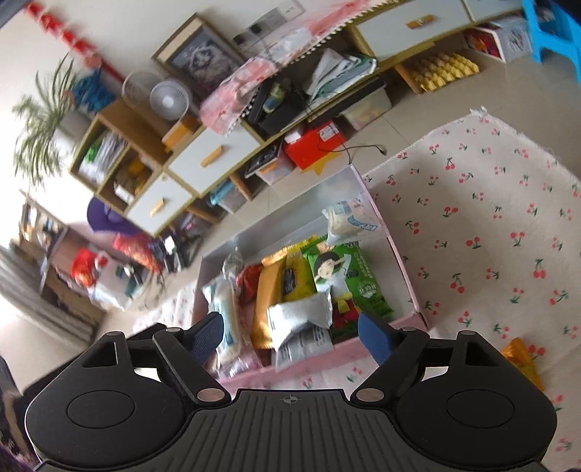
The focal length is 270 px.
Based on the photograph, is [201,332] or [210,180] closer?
[201,332]

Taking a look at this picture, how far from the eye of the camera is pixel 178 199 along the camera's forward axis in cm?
113.8

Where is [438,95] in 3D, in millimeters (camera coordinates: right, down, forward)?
(560, -591, 795)

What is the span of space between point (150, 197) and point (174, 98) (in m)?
0.460

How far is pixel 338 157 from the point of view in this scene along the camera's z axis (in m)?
0.971

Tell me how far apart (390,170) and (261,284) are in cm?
20.7

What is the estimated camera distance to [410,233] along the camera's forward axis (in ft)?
0.820

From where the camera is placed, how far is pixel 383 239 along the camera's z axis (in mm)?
266

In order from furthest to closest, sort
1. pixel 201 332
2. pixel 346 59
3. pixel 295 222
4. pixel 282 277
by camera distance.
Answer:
pixel 346 59, pixel 295 222, pixel 282 277, pixel 201 332

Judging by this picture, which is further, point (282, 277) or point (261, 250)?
point (261, 250)

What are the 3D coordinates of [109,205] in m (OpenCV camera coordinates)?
(-0.897, -0.224, 1.109)

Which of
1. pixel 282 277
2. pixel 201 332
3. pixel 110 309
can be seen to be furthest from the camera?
pixel 110 309

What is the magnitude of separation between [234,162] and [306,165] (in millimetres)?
291

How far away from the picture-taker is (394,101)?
936 mm

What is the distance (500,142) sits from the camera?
0.212 metres

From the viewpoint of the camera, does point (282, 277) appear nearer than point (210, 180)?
Yes

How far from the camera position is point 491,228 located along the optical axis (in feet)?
0.626

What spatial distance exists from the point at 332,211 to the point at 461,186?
0.463 feet

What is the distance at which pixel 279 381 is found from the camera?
239 mm

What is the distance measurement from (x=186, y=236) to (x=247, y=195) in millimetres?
407

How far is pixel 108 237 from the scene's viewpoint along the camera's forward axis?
1.536 m

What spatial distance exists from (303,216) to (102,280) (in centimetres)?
170.6

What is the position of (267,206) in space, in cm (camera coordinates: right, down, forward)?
(-10.2, -18.5, 111.4)
